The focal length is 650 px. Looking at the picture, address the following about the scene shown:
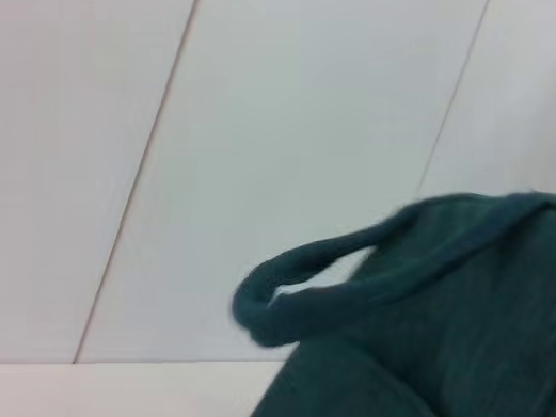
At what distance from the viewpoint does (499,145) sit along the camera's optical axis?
2.736 feet

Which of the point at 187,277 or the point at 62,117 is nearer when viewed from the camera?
the point at 62,117

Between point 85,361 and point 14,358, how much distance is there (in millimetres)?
57

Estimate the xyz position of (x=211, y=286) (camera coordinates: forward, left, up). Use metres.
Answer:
(0.570, 0.058, -0.068)

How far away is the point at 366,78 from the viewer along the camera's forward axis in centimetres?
62.2

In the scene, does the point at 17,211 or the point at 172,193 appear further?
the point at 172,193

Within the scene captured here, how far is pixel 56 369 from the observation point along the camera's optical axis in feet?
1.580

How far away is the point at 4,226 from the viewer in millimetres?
433

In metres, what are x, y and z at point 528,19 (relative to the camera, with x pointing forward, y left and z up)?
(0.791, -0.304, 0.230)

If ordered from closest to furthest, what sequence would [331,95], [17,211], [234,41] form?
1. [17,211]
2. [234,41]
3. [331,95]

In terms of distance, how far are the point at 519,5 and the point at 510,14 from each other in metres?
0.018

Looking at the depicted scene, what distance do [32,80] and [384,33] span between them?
33.9 cm

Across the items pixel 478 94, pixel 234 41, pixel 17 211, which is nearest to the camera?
pixel 17 211

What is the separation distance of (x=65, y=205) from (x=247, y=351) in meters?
0.251

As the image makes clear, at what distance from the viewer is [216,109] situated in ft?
1.690

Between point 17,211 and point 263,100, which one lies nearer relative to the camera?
point 17,211

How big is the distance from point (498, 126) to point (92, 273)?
55.3 cm

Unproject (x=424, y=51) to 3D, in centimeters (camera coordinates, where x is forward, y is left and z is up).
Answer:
(67.1, -15.1, 16.2)

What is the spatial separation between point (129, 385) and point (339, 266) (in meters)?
0.268

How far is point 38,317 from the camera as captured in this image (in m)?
0.469

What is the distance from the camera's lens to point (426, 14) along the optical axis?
2.148 feet

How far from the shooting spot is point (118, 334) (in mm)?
520

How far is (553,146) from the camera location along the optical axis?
3.074 ft
